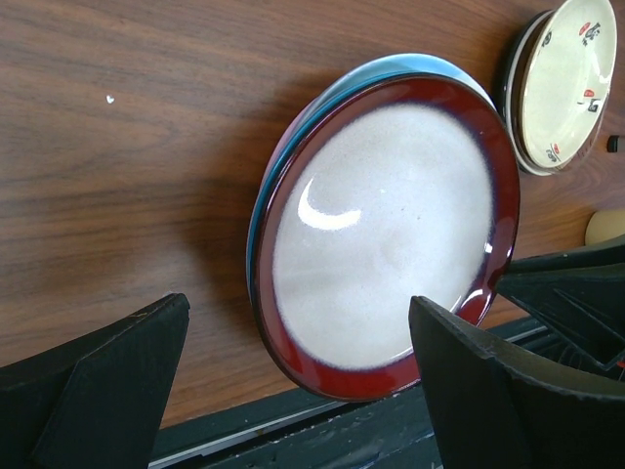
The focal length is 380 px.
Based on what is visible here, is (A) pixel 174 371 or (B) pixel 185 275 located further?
(B) pixel 185 275

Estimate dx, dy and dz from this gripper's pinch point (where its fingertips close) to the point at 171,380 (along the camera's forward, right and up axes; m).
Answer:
(-0.019, -0.042, -0.024)

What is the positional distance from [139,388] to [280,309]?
108 millimetres

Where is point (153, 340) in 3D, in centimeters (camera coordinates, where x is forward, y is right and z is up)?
(11.5, -5.0, -3.1)

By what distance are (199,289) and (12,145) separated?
0.384ft

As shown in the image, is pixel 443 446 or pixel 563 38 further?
pixel 563 38

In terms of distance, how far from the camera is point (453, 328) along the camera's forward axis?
0.339 feet

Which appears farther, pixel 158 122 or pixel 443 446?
pixel 158 122

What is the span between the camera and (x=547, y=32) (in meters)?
0.307

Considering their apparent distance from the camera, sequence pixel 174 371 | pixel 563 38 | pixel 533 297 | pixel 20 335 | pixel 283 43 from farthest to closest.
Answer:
pixel 563 38, pixel 533 297, pixel 283 43, pixel 20 335, pixel 174 371

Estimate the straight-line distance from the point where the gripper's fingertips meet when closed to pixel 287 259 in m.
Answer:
0.062

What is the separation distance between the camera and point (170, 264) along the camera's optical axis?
220mm

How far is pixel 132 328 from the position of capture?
0.102 metres

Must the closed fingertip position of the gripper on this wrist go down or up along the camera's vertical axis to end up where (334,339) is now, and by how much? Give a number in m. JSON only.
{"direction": "down", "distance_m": 0.039}

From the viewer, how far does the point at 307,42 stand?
0.238 m

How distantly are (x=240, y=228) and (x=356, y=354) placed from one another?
111 millimetres

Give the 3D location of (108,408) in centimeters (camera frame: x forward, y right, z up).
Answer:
(9.0, -5.0, -4.1)

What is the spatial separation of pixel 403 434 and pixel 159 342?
0.330 metres

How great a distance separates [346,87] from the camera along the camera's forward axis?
0.193m

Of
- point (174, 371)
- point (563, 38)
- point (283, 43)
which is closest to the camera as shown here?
point (174, 371)

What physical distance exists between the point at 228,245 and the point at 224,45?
115mm

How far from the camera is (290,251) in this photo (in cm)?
20.9

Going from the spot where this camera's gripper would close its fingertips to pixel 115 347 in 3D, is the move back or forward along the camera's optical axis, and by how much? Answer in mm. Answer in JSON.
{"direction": "back", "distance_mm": 55}

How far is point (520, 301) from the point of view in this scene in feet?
0.862

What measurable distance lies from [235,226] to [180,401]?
0.384 feet

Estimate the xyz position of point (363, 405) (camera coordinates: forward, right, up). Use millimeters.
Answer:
(337, 40, -150)

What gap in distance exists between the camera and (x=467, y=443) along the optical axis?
0.092 meters
